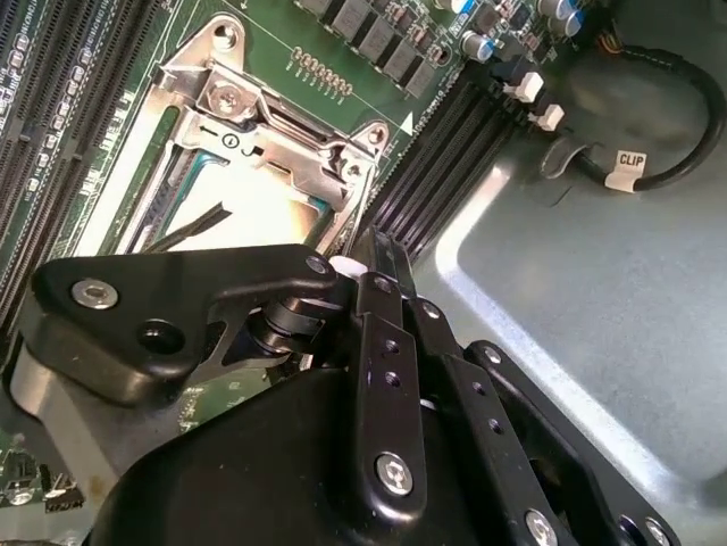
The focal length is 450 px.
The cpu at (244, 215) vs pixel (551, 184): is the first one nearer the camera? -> yes
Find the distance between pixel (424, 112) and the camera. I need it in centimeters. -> around 15.1 cm
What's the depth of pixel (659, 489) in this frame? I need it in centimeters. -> around 13.2 cm
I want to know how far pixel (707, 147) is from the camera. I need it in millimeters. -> around 134 mm
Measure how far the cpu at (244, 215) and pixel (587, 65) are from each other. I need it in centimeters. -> around 14.0 cm
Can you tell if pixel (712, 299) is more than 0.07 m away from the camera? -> yes
